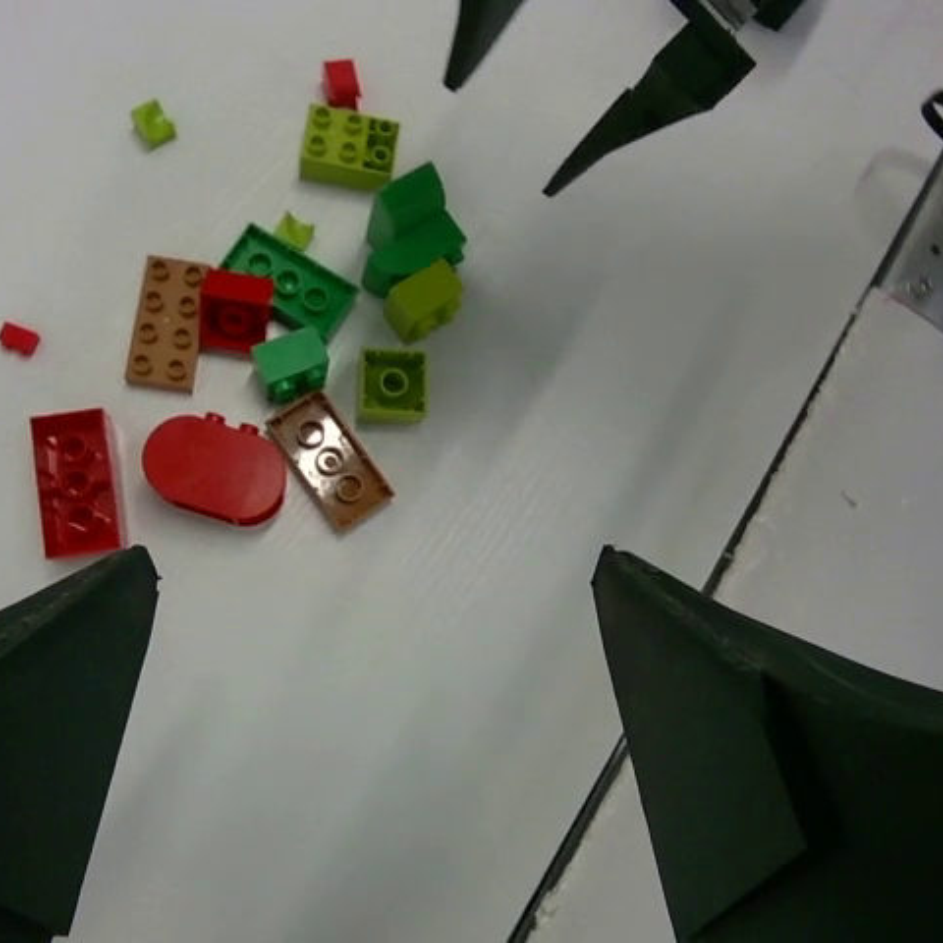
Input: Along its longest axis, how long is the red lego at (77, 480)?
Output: That's around 2.4 inches.
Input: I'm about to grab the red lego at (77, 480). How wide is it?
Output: 1.3 inches or so.
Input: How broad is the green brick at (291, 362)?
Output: Close to 1.3 inches.
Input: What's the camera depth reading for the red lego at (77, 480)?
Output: It's about 13.4 inches away.
